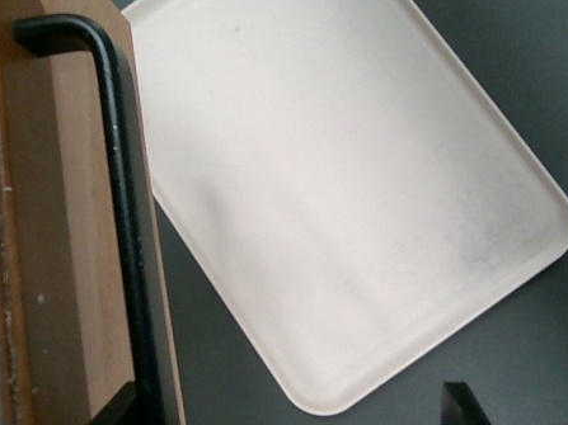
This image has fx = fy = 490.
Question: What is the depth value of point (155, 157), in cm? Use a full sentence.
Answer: The distance from the camera to point (155, 157) is 43 cm.

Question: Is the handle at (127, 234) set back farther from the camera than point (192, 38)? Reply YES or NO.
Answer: NO.

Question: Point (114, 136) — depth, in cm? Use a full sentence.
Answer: In this image, the depth of point (114, 136) is roughly 14 cm.

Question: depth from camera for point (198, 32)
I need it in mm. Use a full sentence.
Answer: Point (198, 32) appears at a camera distance of 435 mm.

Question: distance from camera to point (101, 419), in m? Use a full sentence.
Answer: From the lens, point (101, 419) is about 0.12 m away.

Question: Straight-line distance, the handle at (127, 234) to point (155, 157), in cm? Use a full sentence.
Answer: The distance separating the handle at (127, 234) and point (155, 157) is roughly 31 cm.

